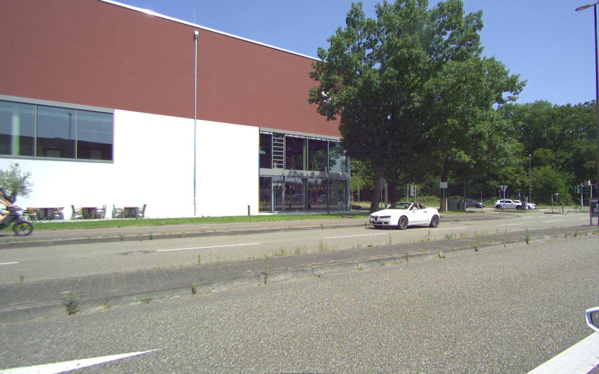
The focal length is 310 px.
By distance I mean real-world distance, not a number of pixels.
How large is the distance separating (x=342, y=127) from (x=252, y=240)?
14933 mm

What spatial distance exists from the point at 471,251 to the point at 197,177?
2061 cm

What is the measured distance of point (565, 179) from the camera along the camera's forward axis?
64.1 metres

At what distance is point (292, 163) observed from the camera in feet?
112

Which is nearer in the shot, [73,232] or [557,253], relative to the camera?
[557,253]

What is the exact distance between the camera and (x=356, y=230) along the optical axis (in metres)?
13.4

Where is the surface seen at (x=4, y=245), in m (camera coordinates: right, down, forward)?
(-9.40, 1.71, 9.73)

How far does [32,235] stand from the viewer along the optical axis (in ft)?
34.9

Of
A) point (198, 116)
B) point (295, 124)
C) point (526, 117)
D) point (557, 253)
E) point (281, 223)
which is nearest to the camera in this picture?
point (557, 253)

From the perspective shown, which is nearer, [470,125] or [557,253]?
[557,253]

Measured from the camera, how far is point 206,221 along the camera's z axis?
15609mm

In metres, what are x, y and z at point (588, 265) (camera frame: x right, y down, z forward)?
(5.85, 1.50, 6.28)

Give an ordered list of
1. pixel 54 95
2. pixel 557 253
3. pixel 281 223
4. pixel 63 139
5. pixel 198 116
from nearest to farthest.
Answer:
1. pixel 557 253
2. pixel 281 223
3. pixel 54 95
4. pixel 198 116
5. pixel 63 139

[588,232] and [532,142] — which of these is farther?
[532,142]

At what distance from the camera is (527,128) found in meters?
79.3

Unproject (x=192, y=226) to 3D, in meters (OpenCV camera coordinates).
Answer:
(-4.92, 1.61, 13.80)

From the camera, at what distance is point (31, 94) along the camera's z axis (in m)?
18.9

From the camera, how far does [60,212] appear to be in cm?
1951

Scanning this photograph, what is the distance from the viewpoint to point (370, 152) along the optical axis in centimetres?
2368

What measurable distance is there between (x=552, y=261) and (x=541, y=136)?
87.7 meters

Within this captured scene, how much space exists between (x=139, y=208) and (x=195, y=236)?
11.9 m

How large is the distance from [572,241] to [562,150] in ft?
264

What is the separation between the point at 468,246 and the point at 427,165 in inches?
1496
